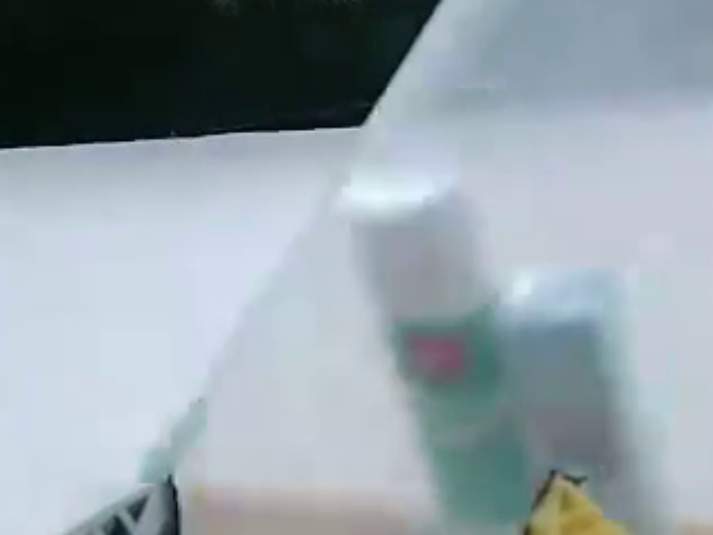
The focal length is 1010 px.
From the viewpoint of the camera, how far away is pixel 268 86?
0.703 metres

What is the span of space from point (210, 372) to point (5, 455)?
0.080 metres

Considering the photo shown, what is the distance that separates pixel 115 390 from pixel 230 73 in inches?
14.53

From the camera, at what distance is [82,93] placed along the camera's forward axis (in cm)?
68.9

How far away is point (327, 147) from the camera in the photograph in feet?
1.609

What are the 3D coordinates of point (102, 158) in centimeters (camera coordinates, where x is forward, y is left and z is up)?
(48.4, 12.3, 5.3)

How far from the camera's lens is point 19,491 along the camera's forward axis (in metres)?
0.330

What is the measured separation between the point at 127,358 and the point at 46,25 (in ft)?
1.162

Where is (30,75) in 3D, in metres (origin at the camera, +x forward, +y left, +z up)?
(0.678, 0.222, 0.131)

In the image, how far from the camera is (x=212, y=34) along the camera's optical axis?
667 mm

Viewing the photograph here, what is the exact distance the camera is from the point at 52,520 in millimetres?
321

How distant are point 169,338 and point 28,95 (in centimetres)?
37.0

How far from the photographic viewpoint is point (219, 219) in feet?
1.466

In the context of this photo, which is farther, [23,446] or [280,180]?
[280,180]

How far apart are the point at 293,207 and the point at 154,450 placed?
14.7 centimetres

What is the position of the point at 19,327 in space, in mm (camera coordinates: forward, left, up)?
(392, 134, -24)

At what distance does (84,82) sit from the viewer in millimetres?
683

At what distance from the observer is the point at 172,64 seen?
67.7 cm

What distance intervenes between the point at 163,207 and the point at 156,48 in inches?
9.74
